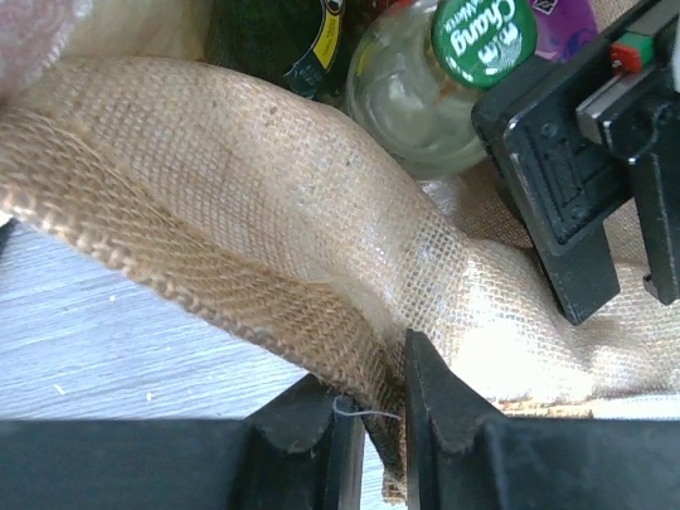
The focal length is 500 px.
Input: When the green cap near <498, 33> is dragged toward the photo's centre, which side of it trails, left or right?
[A] right
[B] left
Output: [A]
Input: After exchanging the positions of the green cap near <498, 33> and the purple Fanta can near <559, 1>, would the camera see the purple Fanta can near <559, 1> as the nearer of the two?
[A] yes
[B] no
Output: [A]
Input: At a constant speed, which of the purple Fanta can near <559, 1> or the green cap near <498, 33> would the camera reach sooner if heading straight for it?
[A] the green cap
[B] the purple Fanta can
Output: [A]
Input: To tap the purple Fanta can near <559, 1> on the edge nearest to the gripper, which edge should the gripper aim for, left or right as seen by the camera?
[A] right
[B] left
Output: [B]
Input: Which way should the green cap near <498, 33> slide to get farther from the centre of the photo, left or right?
[A] left
[B] right
Output: [B]
